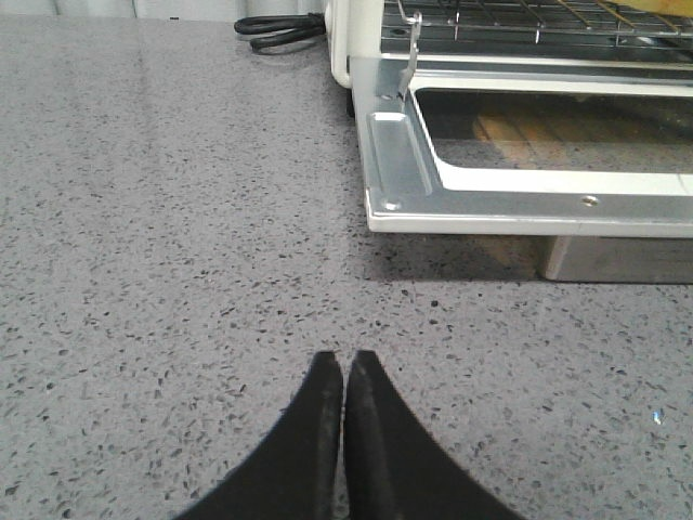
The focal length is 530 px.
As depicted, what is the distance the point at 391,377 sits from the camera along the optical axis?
17.3 centimetres

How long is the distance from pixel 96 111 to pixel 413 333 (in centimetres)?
26.5

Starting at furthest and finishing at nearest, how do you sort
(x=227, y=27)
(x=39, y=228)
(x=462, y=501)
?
(x=227, y=27)
(x=39, y=228)
(x=462, y=501)

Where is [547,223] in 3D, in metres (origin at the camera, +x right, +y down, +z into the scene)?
(0.071, -0.005, 0.191)

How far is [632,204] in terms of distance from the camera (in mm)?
201

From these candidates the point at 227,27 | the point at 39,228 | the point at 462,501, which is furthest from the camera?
the point at 227,27

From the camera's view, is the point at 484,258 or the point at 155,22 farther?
the point at 155,22

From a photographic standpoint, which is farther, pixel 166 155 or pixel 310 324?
pixel 166 155

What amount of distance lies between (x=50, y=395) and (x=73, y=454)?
2.4 centimetres

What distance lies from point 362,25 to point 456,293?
170 millimetres

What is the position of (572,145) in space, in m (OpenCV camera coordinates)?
(0.136, -0.056, 0.324)

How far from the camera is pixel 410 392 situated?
0.17 m

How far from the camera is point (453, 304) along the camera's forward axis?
7.95 inches

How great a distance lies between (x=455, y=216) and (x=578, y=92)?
0.16 meters

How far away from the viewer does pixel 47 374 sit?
0.17m

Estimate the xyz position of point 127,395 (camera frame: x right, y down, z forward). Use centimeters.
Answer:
(-6.7, 4.8, 16.4)

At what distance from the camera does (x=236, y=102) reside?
0.36 metres

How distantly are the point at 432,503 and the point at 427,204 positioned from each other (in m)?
0.14

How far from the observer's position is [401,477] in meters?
0.07

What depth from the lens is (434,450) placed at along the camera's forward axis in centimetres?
7.6

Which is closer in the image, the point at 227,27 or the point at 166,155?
the point at 166,155

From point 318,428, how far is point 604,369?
0.437ft

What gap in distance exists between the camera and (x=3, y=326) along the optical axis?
0.19 metres
